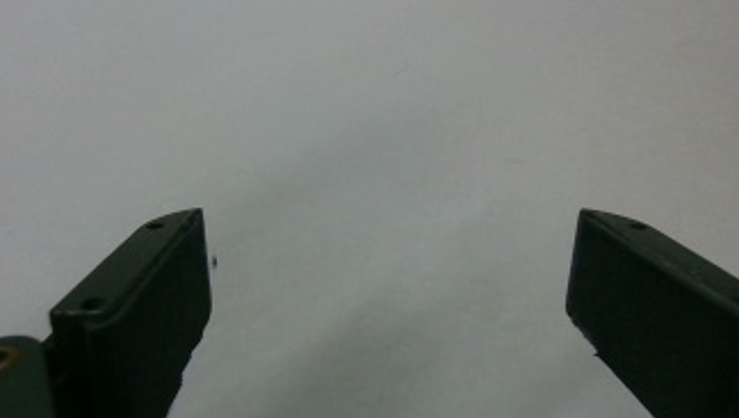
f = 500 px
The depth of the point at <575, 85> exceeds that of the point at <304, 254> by 0.03 meters.
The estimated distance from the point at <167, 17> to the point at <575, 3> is 0.18 meters.
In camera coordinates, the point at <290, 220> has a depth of 0.16 meters.
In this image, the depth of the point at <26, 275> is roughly 0.15 meters.
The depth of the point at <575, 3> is 0.21 meters.
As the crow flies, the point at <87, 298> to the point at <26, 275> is 0.11 meters.
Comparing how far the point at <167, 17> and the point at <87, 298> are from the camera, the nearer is the point at <87, 298>.
